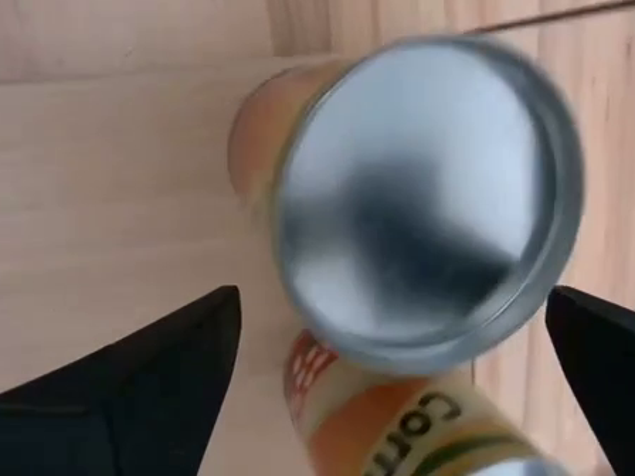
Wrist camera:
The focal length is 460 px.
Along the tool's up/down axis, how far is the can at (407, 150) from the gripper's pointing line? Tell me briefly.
3.8 cm up relative to the gripper axis.
